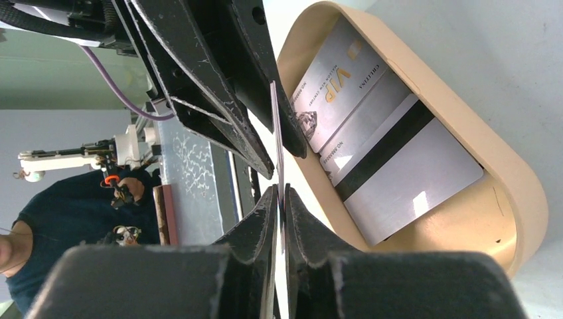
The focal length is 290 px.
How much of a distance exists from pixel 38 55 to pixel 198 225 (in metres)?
1.351

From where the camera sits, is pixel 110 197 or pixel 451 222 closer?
pixel 451 222

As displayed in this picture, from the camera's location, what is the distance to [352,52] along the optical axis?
18.1cm

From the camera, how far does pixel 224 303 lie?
0.033 metres

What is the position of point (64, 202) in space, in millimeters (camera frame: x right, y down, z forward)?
(-797, 154, 1026)

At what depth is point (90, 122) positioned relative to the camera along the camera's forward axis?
1.854m

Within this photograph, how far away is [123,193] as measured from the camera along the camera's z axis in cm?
95.8

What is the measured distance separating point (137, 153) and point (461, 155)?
3.410 ft

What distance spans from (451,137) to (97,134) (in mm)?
2155

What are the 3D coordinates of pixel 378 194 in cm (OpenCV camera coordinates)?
(5.8, 2.1, 17.5)

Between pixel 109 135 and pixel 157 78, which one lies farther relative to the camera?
pixel 109 135

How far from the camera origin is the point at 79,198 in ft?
3.446

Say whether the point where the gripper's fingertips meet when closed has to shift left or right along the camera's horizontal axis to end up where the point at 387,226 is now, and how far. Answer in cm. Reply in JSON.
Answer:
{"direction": "right", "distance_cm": 6.4}

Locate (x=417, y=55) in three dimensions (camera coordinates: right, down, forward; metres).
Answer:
(0.081, -0.064, 0.174)

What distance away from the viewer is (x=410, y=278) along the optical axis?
31 mm

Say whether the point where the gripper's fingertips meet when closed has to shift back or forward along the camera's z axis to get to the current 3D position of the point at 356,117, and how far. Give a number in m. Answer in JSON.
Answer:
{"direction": "forward", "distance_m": 0.034}

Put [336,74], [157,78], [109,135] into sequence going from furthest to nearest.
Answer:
[109,135]
[336,74]
[157,78]

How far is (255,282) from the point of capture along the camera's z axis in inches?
1.76

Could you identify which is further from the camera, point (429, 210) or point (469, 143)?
point (429, 210)

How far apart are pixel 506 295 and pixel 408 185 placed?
0.135 meters

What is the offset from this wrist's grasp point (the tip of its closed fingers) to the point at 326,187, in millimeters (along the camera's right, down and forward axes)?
(32, 3, 58)

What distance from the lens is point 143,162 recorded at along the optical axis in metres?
0.931

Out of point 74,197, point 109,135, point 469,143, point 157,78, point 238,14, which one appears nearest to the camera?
point 469,143

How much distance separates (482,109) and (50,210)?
4.182 feet

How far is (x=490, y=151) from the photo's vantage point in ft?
0.394

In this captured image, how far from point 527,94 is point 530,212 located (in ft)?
0.193

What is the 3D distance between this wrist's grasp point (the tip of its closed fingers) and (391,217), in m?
0.070
